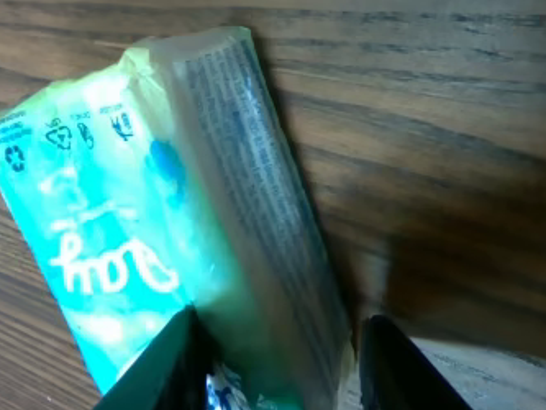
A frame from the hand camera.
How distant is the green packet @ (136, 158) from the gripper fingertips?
~4.4 cm.
